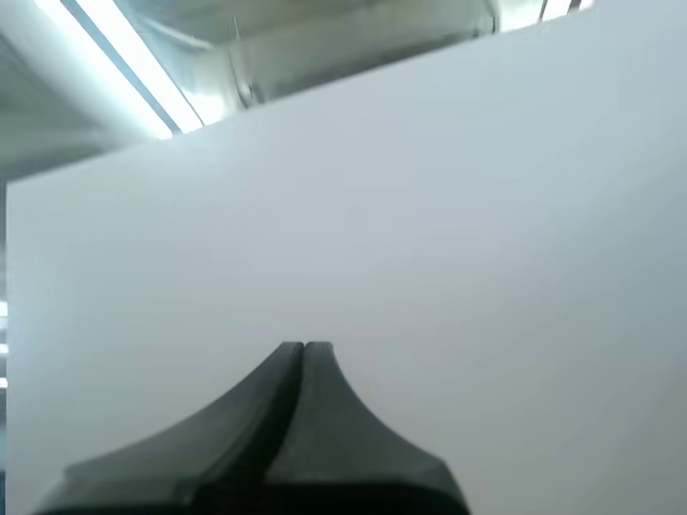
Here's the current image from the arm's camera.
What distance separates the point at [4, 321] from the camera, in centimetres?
57.4 cm.
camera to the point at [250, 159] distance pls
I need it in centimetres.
57.3 cm.
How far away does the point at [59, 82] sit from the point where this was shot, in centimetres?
156.4 cm.
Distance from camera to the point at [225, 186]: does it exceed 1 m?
No.
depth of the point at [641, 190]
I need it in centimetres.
47.8 cm.
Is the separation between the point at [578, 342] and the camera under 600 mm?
Yes.
